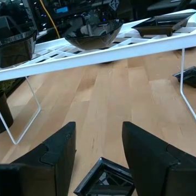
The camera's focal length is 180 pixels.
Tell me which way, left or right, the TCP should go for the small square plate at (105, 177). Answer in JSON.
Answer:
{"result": "right"}
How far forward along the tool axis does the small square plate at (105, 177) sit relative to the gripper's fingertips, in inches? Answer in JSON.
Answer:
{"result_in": 3}
